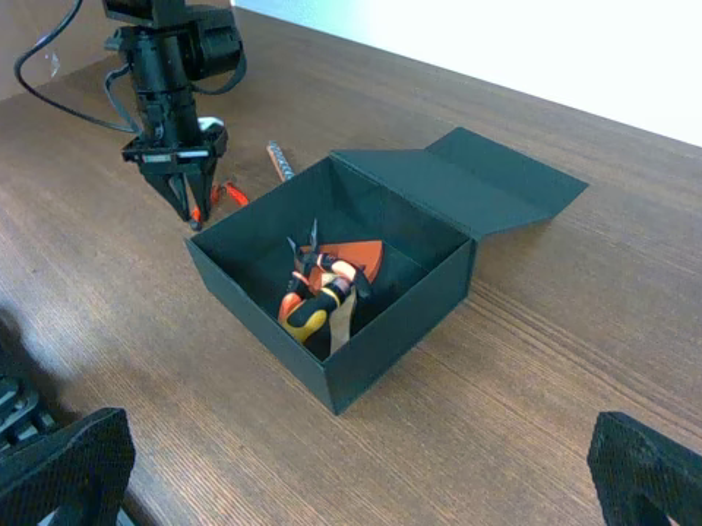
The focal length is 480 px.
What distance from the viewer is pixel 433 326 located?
0.456m

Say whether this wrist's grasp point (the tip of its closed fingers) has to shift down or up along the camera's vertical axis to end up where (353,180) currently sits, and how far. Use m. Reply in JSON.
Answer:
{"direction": "up", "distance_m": 0.124}

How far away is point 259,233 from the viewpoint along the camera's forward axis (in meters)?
0.504

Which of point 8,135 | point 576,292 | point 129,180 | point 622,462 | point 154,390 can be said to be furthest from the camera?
point 8,135

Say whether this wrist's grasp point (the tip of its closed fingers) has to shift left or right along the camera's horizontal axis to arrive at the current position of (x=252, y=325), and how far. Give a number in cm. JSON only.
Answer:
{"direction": "left", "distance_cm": 9.3}

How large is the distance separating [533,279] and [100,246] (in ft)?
1.629

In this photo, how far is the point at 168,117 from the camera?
1.590 feet

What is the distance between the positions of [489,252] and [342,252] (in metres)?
0.161

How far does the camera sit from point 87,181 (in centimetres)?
66.4

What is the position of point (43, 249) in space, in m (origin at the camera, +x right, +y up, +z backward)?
(-0.371, 0.017, -0.575)

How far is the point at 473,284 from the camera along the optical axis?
490mm

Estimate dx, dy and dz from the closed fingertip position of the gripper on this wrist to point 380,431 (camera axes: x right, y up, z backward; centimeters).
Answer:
(2.3, -10.5, -29.7)

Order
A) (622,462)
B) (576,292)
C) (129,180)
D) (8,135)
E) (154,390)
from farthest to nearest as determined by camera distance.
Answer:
1. (8,135)
2. (129,180)
3. (576,292)
4. (154,390)
5. (622,462)

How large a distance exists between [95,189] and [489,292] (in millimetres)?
533

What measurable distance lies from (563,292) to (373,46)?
63.7 centimetres

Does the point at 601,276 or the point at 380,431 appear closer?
the point at 380,431

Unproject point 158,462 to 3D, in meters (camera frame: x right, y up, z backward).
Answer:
(-0.157, -0.163, -0.388)

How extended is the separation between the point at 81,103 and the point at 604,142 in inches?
33.27

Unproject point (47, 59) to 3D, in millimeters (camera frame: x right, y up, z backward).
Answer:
(-559, 376, -876)

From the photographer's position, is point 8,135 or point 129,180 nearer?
point 129,180

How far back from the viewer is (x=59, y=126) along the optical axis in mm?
775

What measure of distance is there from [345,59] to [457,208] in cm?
52.3

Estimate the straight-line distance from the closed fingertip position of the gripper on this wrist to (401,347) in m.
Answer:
0.335

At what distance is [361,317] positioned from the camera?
1.533 feet

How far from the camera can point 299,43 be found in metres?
0.933

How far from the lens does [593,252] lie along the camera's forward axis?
1.665ft

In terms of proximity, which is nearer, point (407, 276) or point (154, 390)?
point (154, 390)
